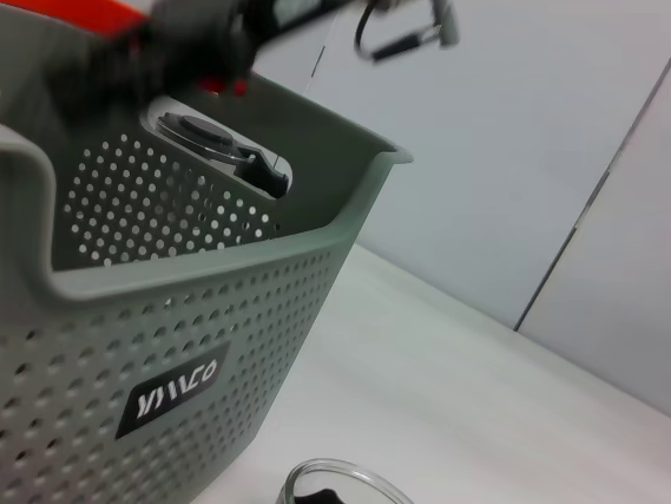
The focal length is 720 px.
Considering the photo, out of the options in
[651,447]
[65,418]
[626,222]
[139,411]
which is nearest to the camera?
[65,418]

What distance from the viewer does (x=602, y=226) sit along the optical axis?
0.851 metres

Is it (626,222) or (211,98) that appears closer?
(211,98)

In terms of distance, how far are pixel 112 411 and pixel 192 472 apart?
0.104m

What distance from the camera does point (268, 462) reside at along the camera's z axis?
16.45 inches

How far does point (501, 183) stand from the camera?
0.889 m

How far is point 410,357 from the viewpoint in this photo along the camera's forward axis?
0.660m

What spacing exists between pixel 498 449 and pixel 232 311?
1.206ft

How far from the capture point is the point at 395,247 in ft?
3.105

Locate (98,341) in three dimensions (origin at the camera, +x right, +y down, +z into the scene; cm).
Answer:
(-6.5, 2.4, 19.4)

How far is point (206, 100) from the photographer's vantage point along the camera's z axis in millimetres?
440

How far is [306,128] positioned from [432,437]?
257mm

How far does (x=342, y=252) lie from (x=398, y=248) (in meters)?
0.591

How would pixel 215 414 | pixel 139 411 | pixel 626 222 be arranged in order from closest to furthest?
pixel 139 411
pixel 215 414
pixel 626 222

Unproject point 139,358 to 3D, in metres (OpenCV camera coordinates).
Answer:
(-0.059, 0.032, 0.217)

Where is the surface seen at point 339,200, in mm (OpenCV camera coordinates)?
(2, -29, 405)

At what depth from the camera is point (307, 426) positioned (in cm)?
47.1

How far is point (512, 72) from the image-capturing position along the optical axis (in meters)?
0.869

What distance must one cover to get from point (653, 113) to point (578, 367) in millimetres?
300

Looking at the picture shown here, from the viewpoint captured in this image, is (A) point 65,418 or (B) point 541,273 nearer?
(A) point 65,418

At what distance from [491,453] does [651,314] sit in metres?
0.386

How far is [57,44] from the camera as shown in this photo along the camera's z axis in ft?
1.455

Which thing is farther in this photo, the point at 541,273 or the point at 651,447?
the point at 541,273
